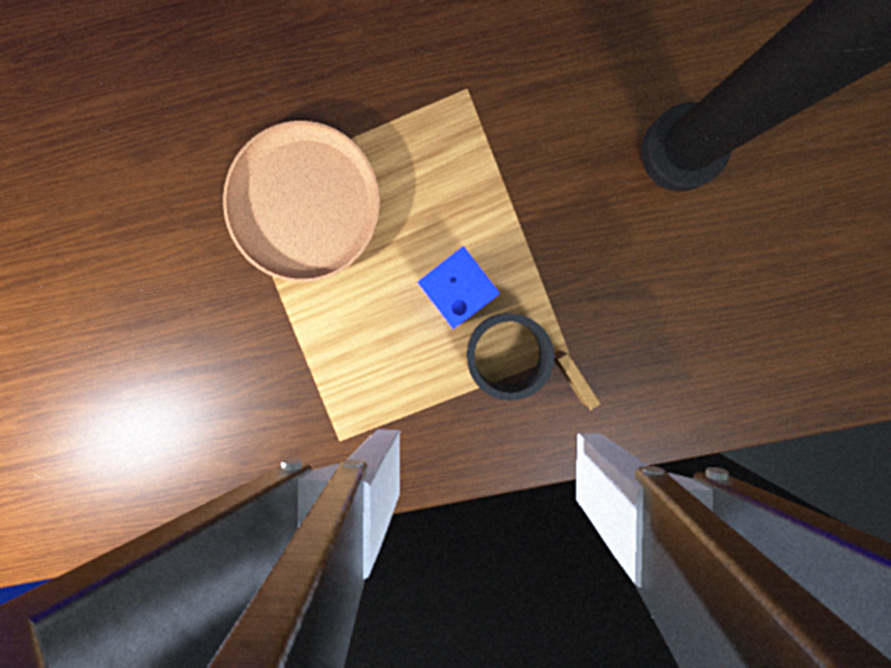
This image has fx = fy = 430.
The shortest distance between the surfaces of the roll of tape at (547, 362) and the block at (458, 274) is 1.5 centimetres.
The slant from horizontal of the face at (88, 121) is 0°.
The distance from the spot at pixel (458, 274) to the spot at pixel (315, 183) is 20.7 centimetres.
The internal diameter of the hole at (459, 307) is 1.6 centimetres.
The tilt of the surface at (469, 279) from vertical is 90°.
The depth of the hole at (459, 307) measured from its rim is 1.0 centimetres.
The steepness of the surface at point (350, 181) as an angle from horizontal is 0°.
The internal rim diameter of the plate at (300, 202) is 17.2 centimetres.
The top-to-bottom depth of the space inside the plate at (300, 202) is 1.6 centimetres.
